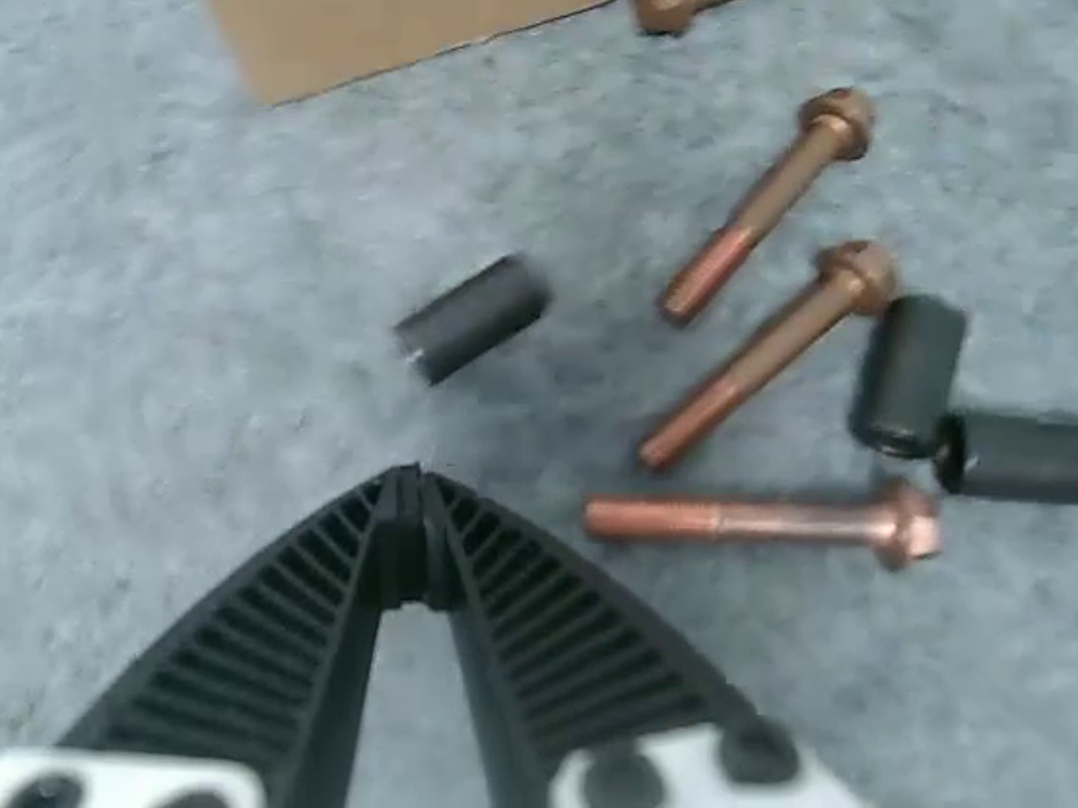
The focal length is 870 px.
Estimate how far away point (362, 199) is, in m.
0.24
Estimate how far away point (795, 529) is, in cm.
19.3
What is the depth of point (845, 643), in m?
0.19
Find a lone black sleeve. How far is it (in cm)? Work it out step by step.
Position in the image: (472, 315)
Opposite edges: (456, 287), (494, 346)
Size in the image = sqrt((494 - 456)**2 + (346 - 287)**2) = 70 px
Real size ~ 1.7 cm
Distance = focal length * real size / size in the image = 870 * 1.7 / 70 = 21.1 cm
